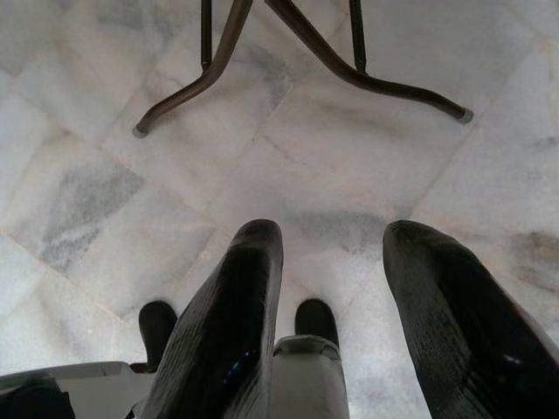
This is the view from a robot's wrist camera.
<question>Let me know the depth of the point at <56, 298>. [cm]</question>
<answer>69.6</answer>
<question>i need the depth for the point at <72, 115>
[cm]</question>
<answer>78.0</answer>
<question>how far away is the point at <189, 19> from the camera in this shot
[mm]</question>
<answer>777</answer>
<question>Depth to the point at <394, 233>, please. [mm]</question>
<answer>95</answer>
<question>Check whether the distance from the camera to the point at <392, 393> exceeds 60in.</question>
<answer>no</answer>
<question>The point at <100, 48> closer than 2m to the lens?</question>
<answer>yes</answer>
